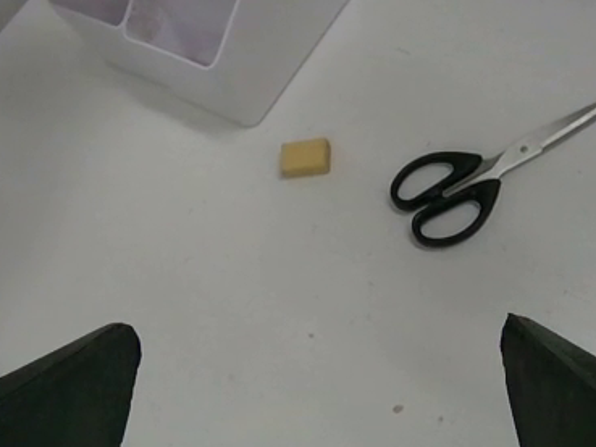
point x=496, y=317 depth value:
13.9 inches
point x=309, y=304 z distance from camera:
15.7 inches
lens-to-point x=535, y=229 distance:
14.5 inches
measured depth of point x=307, y=33:
18.7 inches
point x=574, y=412 camera distance:
3.9 inches
point x=532, y=157 depth (from camera):
15.2 inches
distance from camera to point x=369, y=247:
15.8 inches
